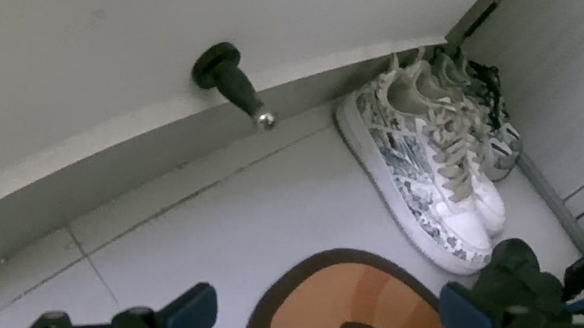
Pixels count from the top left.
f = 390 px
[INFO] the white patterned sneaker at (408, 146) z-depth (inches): 17.7
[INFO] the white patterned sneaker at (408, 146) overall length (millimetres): 271
